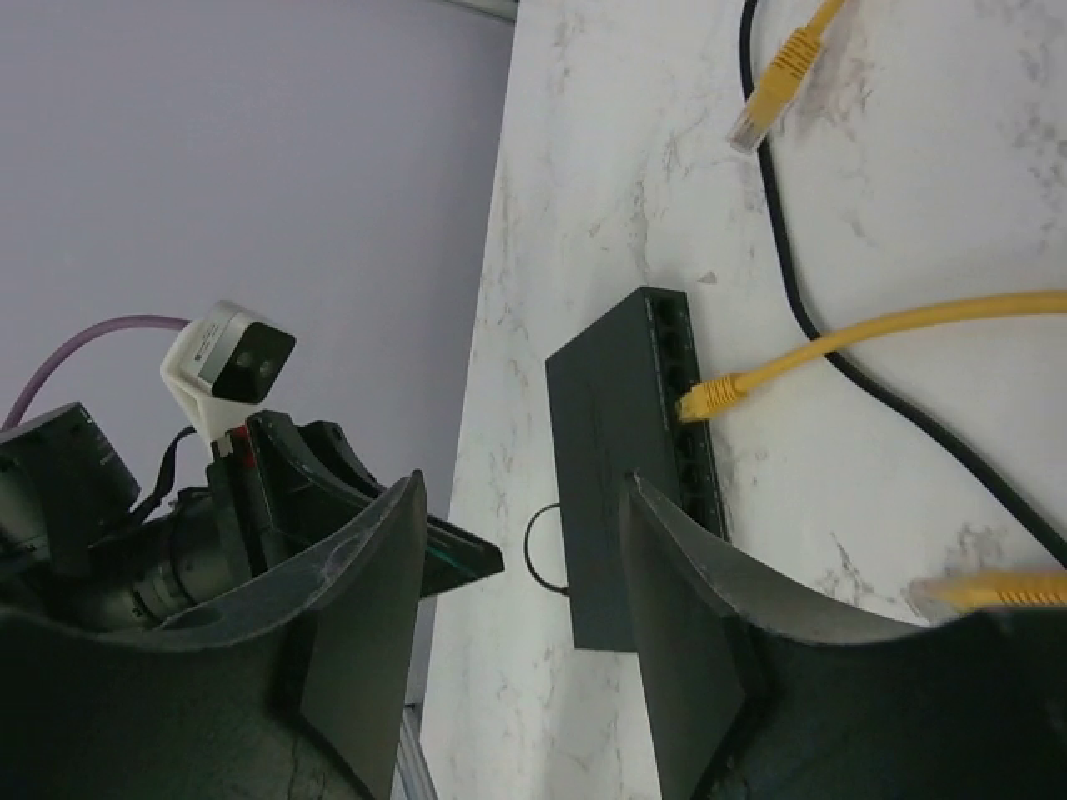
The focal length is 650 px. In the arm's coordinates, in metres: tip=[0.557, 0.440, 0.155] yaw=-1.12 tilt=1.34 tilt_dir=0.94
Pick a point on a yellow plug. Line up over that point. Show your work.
Yellow plug: at (779, 84)
Spot straight below the gripper: (888, 494)
Error right in the picture ~ -0.010 m
Error up in the picture ~ 0.146 m
Picture right, in the arm's axes = (cos(yaw), sin(yaw)) = (cos(-1.12), sin(-1.12)) = (0.436, -0.900)
Picture up, in the arm's axes = (-sin(yaw), cos(yaw)) = (0.900, 0.436)
Move = error right * picture right + error up * picture up = -0.010 * (0.436, -0.900) + 0.146 * (0.900, 0.436) = (0.127, 0.073) m
Goal = tip + move = (0.557, 0.440) + (0.127, 0.073) = (0.684, 0.513) m
Distance to move = sqrt(0.127**2 + 0.073**2) = 0.146 m
Lined up to begin with (within 0.02 m)? 0.146 >= 0.02, so no
